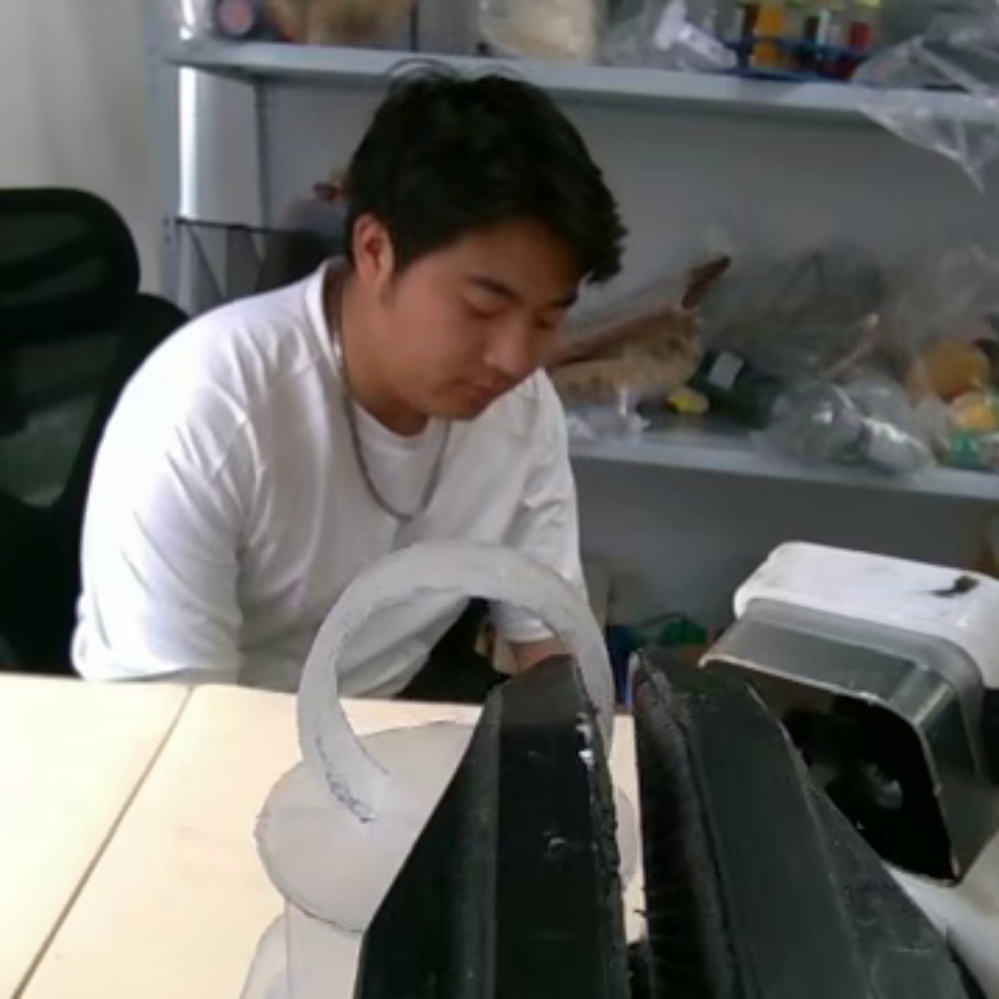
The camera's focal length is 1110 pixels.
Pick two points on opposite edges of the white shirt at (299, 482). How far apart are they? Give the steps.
Real size ~ 44.8 cm
Endpoints: (82, 562), (553, 391)
Size in pixels = sqrt((553 - 82)**2 + (562 - 391)**2) = 501 px
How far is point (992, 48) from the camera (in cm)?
130.8
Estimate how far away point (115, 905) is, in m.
0.451
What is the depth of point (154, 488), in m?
0.836
